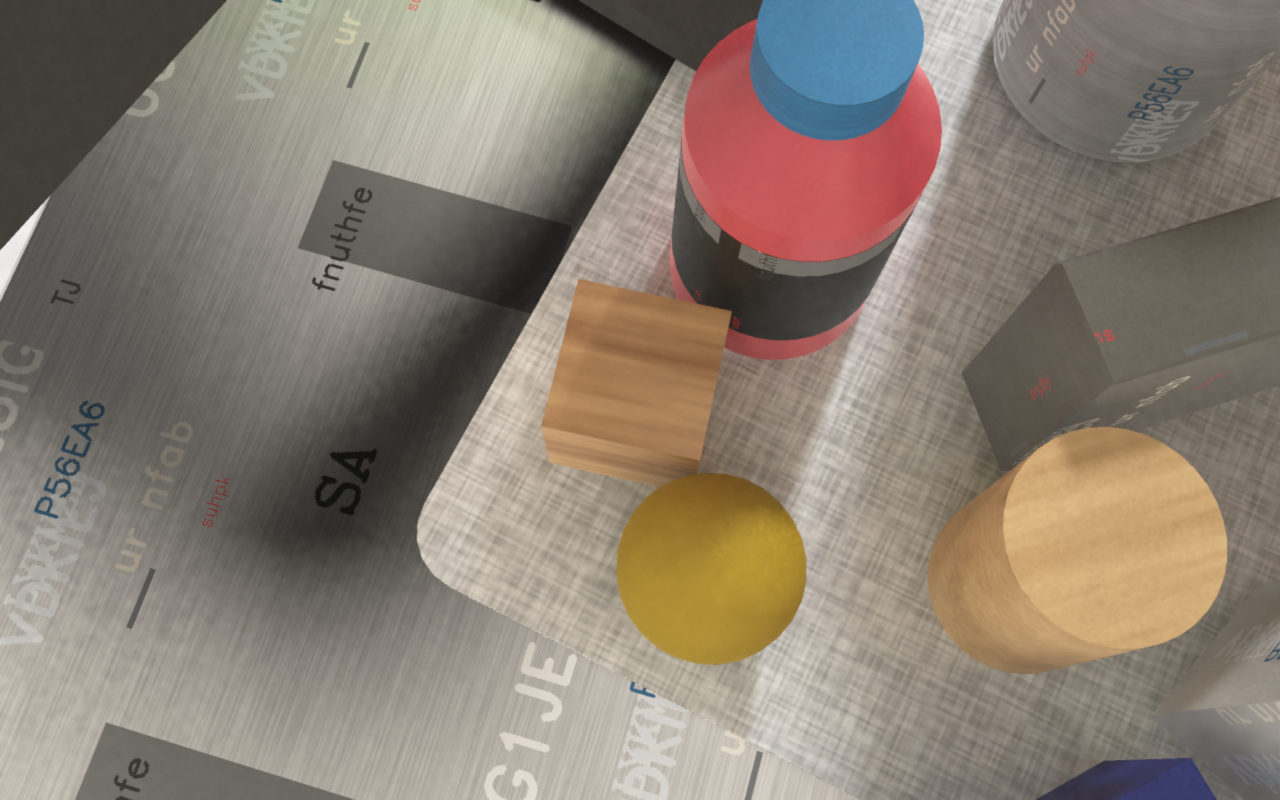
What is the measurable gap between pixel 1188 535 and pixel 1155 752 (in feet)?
0.246

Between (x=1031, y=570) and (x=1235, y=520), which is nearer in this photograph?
(x=1031, y=570)

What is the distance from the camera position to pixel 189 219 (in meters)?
0.330

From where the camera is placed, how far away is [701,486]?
27.3 centimetres

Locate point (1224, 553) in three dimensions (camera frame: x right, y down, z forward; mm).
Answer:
(114, 30, 244)

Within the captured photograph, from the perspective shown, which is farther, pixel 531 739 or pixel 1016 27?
pixel 1016 27

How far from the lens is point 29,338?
319 millimetres

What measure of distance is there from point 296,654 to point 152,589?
0.039 m

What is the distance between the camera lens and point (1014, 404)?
0.955ft

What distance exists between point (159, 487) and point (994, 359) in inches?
8.05

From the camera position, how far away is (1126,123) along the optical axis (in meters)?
0.313

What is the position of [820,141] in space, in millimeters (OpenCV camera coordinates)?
(34, -48, 234)

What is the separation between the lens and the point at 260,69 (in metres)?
0.343

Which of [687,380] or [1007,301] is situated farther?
[1007,301]

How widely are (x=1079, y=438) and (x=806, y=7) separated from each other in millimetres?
100

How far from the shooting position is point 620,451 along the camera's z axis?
0.284 meters

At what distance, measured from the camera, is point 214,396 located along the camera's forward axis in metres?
0.316
